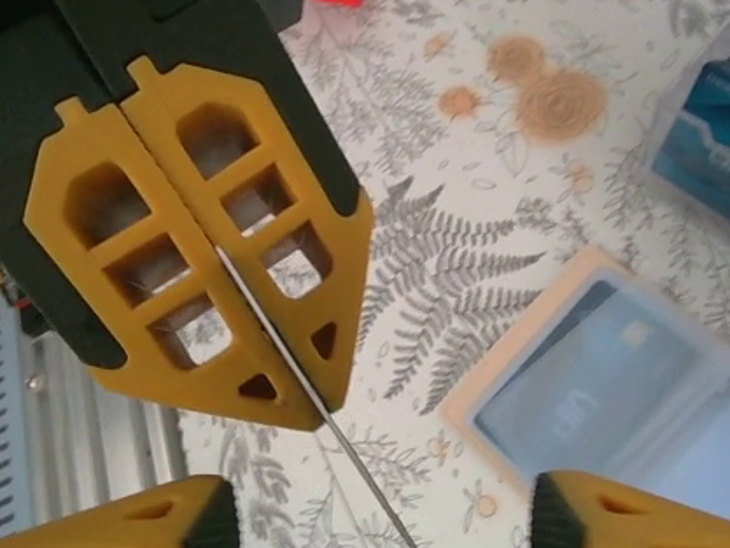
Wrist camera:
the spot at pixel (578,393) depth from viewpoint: 29.2 centimetres.
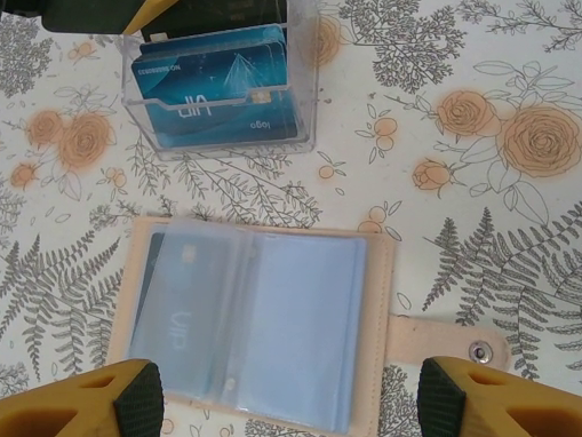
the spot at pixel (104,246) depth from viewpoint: 29.4 centimetres.
